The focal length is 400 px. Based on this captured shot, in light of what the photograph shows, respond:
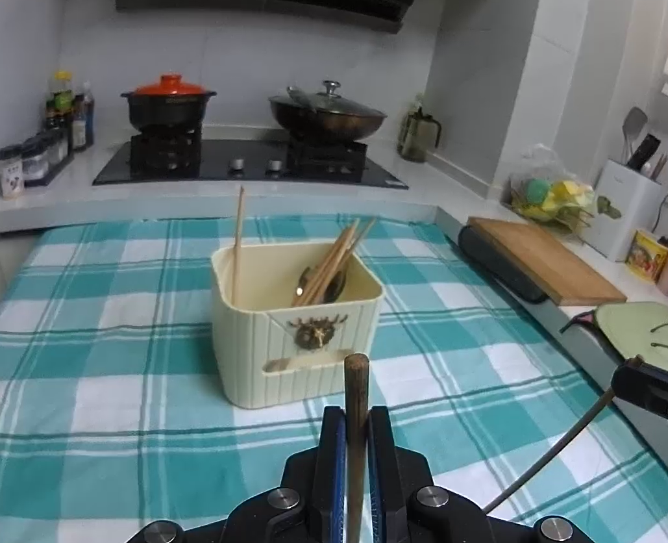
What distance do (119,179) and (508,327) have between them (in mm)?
802

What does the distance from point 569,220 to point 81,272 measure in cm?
106.1

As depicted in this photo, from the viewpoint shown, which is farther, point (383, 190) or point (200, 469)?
point (383, 190)

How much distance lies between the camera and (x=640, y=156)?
2.479 ft

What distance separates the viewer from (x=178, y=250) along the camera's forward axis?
25.27 inches

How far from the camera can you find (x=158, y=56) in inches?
40.05

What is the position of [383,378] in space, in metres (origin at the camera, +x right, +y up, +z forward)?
(0.058, -0.124, 0.455)

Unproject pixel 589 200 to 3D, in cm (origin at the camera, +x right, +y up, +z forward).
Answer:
(62.6, 19.3, 83.8)

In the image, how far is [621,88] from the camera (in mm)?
774

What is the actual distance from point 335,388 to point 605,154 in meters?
0.966

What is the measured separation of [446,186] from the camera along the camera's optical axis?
1079 mm

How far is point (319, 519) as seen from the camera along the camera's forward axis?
0.232 feet

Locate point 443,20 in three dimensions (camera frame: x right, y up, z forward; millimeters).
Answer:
(368, 896, 1176)

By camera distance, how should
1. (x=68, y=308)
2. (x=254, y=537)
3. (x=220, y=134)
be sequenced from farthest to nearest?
(x=220, y=134) → (x=68, y=308) → (x=254, y=537)

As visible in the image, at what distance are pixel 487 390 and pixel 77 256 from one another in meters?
0.663

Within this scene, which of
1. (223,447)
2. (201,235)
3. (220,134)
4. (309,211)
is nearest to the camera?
(223,447)

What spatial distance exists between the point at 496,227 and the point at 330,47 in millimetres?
822

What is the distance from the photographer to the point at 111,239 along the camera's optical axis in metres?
0.639

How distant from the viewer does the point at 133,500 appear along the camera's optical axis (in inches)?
10.51

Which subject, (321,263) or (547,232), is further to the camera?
(547,232)

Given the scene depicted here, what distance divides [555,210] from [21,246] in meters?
1.215

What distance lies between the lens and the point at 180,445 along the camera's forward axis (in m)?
0.329

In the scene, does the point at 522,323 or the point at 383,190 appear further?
the point at 383,190
